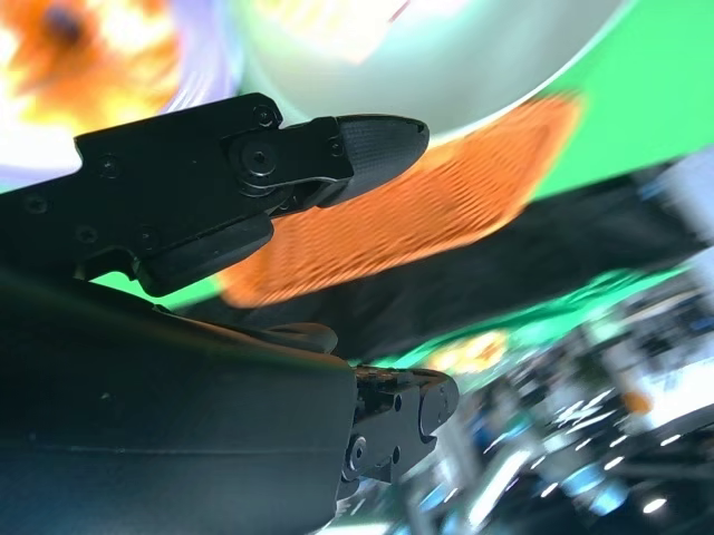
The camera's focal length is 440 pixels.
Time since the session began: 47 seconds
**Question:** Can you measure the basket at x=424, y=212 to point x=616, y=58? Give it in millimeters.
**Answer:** 224 millimetres

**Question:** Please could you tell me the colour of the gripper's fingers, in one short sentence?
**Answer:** The gripper's fingers are black.

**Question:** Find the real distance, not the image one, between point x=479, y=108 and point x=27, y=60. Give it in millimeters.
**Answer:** 253 millimetres

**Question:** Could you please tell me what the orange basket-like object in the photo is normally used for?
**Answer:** It is normally used for holding or carrying items.

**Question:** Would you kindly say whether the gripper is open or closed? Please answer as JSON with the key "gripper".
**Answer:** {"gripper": "open"}

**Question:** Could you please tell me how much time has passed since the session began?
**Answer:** 47 seconds have passed since the session began.

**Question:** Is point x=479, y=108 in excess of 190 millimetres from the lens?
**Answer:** yes

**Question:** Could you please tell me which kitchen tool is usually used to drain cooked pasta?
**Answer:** A colander

